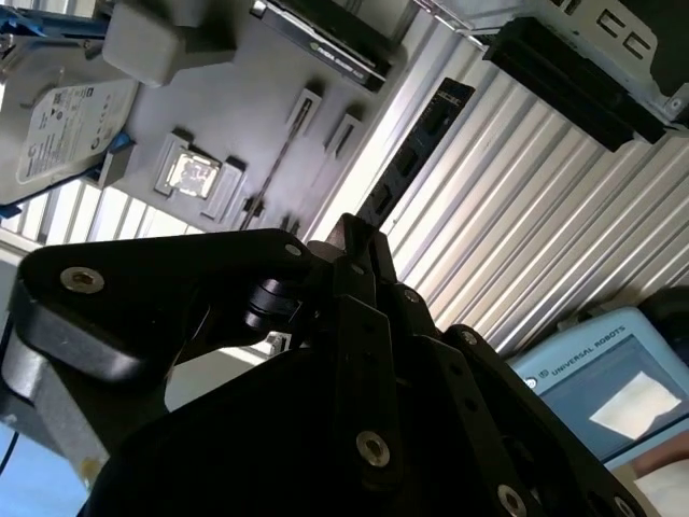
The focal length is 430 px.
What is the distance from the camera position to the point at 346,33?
0.308m

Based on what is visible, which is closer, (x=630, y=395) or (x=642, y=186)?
(x=642, y=186)

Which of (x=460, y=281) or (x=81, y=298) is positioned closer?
(x=81, y=298)

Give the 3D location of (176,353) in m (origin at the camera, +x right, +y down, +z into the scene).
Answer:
(-0.028, 0.016, 0.071)

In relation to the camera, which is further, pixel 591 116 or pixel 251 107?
pixel 251 107

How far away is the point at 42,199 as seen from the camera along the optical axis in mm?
380

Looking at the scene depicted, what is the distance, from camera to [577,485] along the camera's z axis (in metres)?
0.077

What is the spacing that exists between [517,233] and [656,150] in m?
0.131

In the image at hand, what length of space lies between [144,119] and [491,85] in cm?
27.8

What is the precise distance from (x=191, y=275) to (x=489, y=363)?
0.074m

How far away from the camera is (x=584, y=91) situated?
198 millimetres

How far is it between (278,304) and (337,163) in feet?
0.886

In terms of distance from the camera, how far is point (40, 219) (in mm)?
388

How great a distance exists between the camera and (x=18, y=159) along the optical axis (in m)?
0.232

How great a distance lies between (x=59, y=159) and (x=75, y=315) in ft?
0.848

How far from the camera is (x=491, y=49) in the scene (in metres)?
0.211

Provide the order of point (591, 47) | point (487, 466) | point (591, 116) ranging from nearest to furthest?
point (487, 466), point (591, 47), point (591, 116)

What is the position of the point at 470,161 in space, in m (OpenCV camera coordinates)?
(0.109, -0.083, 0.364)

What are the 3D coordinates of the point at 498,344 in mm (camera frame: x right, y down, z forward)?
(166, 92, 455)

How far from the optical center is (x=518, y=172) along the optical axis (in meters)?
0.369

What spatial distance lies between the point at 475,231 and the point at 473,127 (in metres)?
0.095

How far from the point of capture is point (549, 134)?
35.3cm

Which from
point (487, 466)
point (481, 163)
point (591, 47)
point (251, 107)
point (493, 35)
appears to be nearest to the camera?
point (487, 466)
